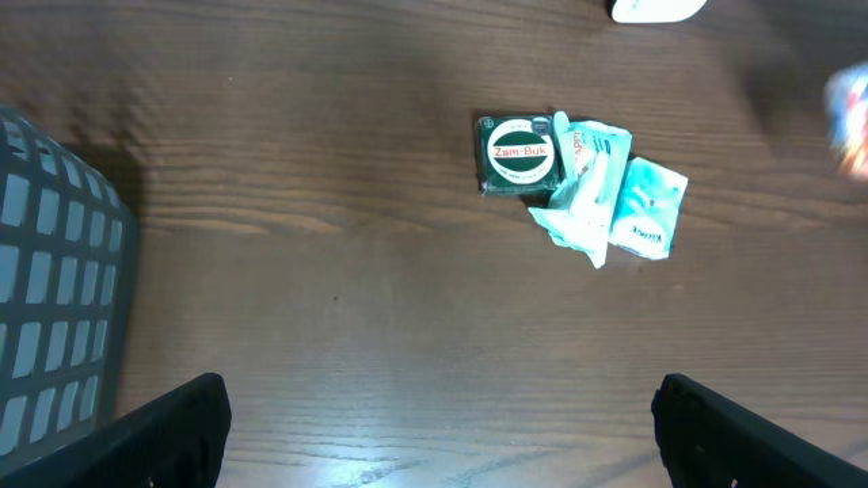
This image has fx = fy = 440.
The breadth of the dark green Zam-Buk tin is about 6.5cm.
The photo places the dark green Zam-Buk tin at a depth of 36.0cm.
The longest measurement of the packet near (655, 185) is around 7.8cm.
